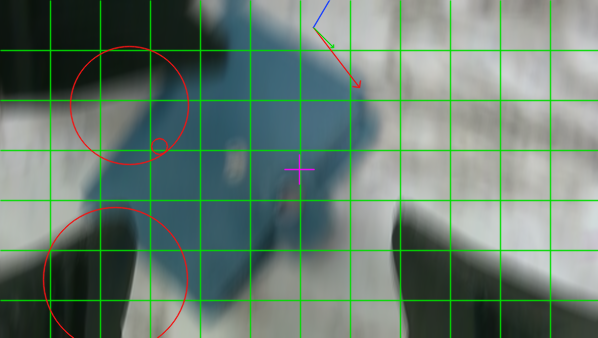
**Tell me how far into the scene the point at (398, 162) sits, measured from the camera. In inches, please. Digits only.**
8.2

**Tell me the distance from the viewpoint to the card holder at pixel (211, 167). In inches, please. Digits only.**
8.1

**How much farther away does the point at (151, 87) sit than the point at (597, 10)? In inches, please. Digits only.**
1.3

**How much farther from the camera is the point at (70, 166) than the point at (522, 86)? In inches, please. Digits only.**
1.3

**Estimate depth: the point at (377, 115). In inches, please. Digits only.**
8.4

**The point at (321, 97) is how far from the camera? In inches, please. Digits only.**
7.9

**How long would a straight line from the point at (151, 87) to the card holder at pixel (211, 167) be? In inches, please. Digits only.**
2.2

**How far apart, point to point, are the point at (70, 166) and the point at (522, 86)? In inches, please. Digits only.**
7.6

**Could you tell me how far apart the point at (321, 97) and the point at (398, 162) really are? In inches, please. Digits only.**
1.6

